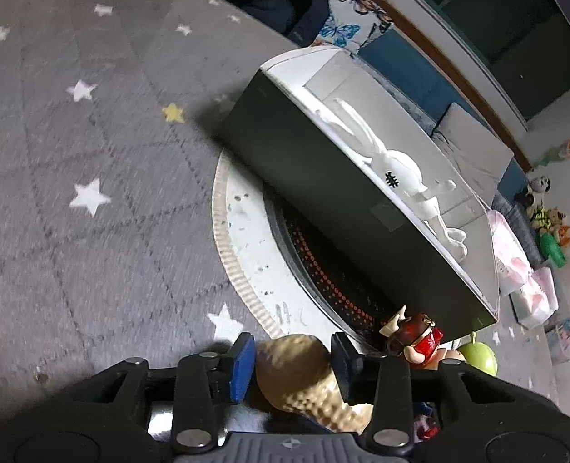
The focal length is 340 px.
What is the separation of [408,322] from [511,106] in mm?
3013

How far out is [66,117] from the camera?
0.184 m

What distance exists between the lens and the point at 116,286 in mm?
154

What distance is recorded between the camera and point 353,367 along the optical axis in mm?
104

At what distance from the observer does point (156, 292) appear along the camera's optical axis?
6.53 inches

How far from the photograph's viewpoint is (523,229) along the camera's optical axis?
1.923 meters

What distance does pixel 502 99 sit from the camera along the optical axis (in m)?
2.249

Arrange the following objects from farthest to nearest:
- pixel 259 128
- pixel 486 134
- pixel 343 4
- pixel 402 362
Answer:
pixel 486 134
pixel 343 4
pixel 259 128
pixel 402 362

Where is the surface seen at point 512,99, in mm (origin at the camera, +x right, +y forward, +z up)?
(2015, 2368, 1240)

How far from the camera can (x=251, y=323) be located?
0.188m

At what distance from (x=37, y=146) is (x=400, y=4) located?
2417 millimetres

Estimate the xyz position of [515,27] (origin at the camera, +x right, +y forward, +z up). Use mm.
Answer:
(1859, 1917, 1741)

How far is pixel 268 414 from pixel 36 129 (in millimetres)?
223

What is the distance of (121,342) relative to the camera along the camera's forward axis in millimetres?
141

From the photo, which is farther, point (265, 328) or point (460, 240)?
point (460, 240)

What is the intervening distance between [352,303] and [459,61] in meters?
2.577

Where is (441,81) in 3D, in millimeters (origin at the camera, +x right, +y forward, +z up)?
(915, 1723, 912)

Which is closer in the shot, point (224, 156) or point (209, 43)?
point (224, 156)

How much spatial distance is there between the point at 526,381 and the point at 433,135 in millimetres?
1770

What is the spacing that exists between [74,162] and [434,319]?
0.992 ft

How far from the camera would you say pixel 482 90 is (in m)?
2.186

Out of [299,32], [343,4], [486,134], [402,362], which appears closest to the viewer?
[402,362]

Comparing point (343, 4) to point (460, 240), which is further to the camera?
point (343, 4)
